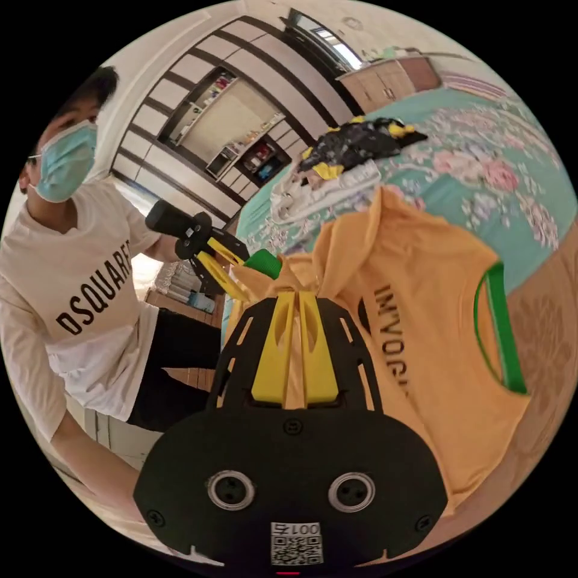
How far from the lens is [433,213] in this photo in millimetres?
224

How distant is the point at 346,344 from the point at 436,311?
205 mm

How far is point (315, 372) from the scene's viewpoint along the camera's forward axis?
2.65 inches

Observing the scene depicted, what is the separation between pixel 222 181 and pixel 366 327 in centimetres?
326.2

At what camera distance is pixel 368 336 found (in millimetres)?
232

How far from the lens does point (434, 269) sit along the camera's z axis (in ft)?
0.653

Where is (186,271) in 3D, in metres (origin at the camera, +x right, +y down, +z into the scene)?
(-1.380, -0.317, 1.978)

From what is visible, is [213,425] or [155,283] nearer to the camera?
[213,425]

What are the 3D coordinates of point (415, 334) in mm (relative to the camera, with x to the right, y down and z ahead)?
(173, 54, 194)

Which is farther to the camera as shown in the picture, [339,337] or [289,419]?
[339,337]

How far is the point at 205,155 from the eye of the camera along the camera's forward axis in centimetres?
225.0

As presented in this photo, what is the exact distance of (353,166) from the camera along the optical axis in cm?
41.1

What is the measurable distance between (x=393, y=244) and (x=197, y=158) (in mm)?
3620

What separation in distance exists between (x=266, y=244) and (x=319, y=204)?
224 millimetres

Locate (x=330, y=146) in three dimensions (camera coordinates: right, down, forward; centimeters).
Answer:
(17.5, -64.7, 55.7)

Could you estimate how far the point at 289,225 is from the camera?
519 millimetres

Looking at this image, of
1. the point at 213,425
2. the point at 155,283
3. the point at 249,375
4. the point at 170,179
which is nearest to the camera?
the point at 213,425

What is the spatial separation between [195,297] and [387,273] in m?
1.921

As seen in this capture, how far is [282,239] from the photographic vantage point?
514 millimetres

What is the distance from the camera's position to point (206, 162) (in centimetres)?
234.4

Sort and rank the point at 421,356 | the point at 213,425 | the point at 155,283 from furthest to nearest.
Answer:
the point at 155,283 > the point at 421,356 > the point at 213,425

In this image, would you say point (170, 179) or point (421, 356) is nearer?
point (421, 356)

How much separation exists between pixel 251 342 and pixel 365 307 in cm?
22.4
